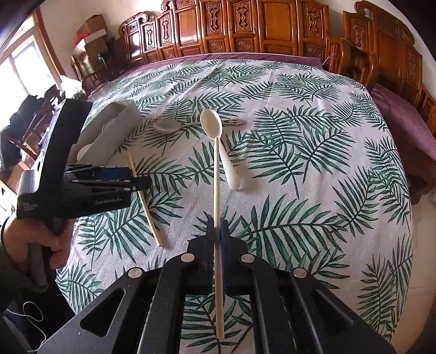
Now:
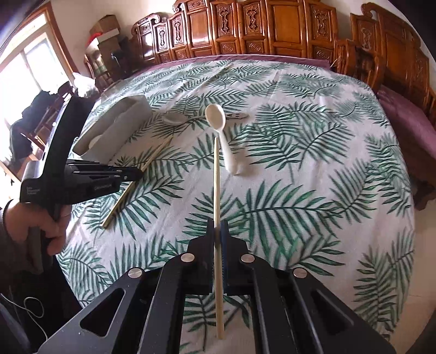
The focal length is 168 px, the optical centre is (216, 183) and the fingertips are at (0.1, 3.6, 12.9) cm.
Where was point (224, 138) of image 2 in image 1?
[222, 148]
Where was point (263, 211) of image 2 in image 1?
[269, 229]
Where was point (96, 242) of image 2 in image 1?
[94, 265]
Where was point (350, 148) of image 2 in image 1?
[351, 156]
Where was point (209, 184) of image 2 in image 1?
[210, 201]
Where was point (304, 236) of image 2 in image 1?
[311, 253]
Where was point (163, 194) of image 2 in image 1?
[161, 212]
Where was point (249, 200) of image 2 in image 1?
[254, 218]
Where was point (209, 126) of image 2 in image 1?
[205, 134]
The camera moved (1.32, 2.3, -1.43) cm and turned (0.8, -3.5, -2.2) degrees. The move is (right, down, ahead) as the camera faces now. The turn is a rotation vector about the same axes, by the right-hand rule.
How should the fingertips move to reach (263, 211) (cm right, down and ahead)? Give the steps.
Same point in image 1: (269, 229)
Lens distortion: too large to triangulate
Estimated depth ≈ 17.6 cm
Right of the camera = (x − centre x) × depth ÷ focal length = (263 − 216) × 17.6 ÷ 168 = 4.9 cm
Down from the camera = (y − centre y) × depth ÷ focal length = (211 − 183) × 17.6 ÷ 168 = 2.9 cm
Offset = (right, down, depth) − fingertips = (4.9, 2.9, 17.6) − (0.1, 3.6, 12.9) = (4.8, -0.7, 4.7) cm
If I closed now, would that point be between the fingertips? no
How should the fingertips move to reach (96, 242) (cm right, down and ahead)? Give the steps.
Same point in image 1: (94, 265)
Lens distortion: too large to triangulate
Estimated depth ≈ 19.3 cm
Right of the camera ≈ -18.0 cm
Down from the camera ≈ 8.8 cm
Offset = (right, down, depth) − fingertips = (-18.0, 8.8, 19.3) − (0.1, 3.6, 12.9) = (-18.1, 5.2, 6.4) cm
If I closed now, would that point be between the fingertips? no
